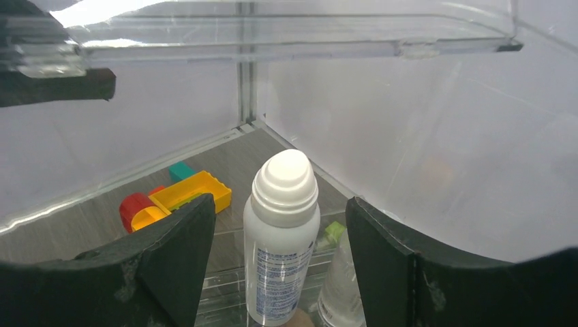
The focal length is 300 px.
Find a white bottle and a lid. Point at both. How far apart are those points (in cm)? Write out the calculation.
White bottle: at (281, 217), depth: about 14.2 cm
Lid: at (285, 191), depth: about 13.7 cm
Offset in the image plane: about 1.3 cm
Depth offset = 14.2 - 13.7 = 0.5 cm
Straight-line distance = sqrt(offset in the image plane^2 + depth offset^2) = sqrt(1.3^2 + 0.5^2) = 1.4 cm
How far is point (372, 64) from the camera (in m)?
0.39
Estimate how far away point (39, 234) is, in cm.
39.2
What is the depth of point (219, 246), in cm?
40.2
